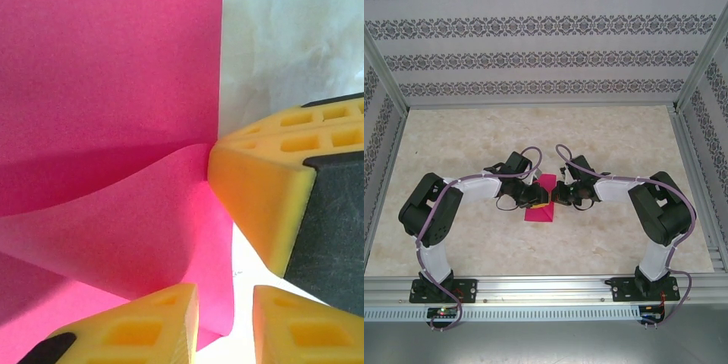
how far to strafe and how far to raise or lower to aim at the pink sheet at (87, 68)
I need it in centimeters. No need to be exact. Count right and down as positive.
[-3, -6]
